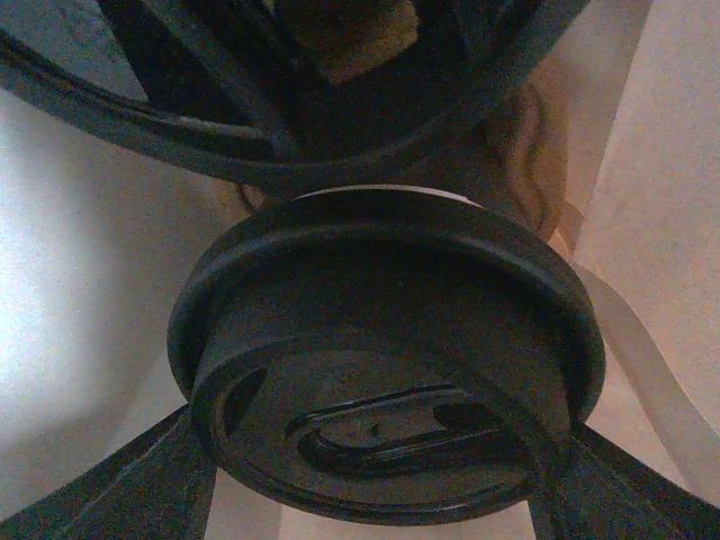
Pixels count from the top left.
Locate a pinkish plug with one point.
Not in frame
